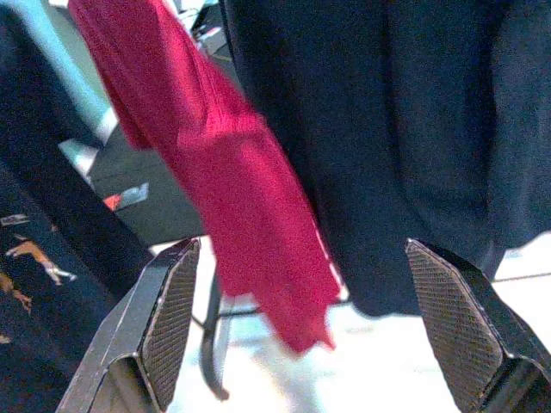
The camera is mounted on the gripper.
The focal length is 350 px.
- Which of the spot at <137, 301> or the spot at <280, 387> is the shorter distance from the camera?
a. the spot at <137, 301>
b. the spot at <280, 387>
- a
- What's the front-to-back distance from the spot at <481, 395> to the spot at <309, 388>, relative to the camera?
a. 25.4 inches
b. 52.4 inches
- a
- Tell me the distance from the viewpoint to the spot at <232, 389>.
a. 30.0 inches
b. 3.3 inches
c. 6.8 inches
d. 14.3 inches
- a
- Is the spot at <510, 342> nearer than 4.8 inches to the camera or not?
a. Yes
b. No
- a
